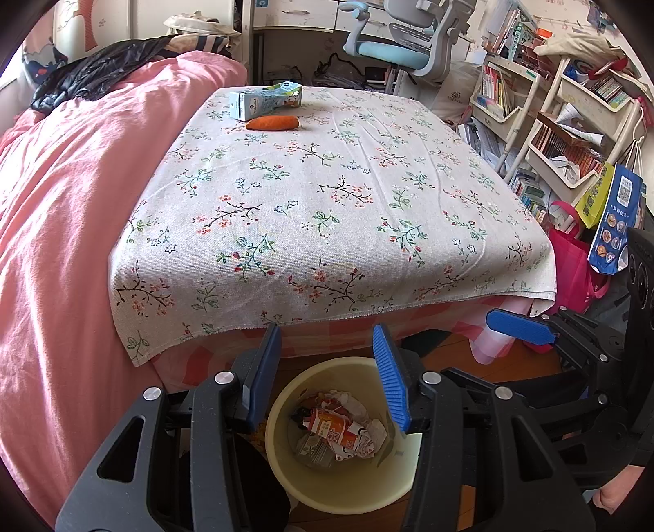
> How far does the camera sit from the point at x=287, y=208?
21.1 centimetres
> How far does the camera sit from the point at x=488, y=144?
84.2 centimetres
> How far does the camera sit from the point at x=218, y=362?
33.5 centimetres
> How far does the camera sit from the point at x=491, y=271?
23.3 centimetres
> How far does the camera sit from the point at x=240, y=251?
17.6 centimetres
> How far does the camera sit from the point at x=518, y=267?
24.3 centimetres
